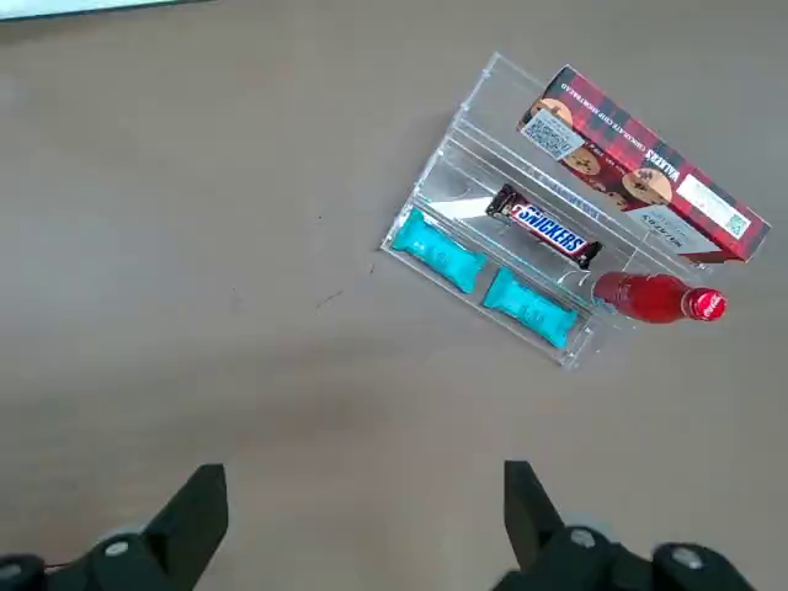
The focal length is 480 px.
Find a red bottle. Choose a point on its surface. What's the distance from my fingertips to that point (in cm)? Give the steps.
Where the fingertips would meet: pixel (369, 464), depth ≈ 15.6 cm
Red bottle: pixel (649, 298), depth ≈ 46.6 cm
Forward = object depth - fingertip depth = 46.6 - 15.6 = 31.0 cm
Right of the fingertips ≈ 25.8 cm
Down from the fingertips ≈ -5.4 cm
Straight-line distance = √(forward² + right² + down²) = √(31.0² + 25.8² + (-5.4)²) = 40.7 cm
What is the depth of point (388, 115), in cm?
64.4
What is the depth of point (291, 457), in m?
0.677
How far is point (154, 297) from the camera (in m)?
0.657
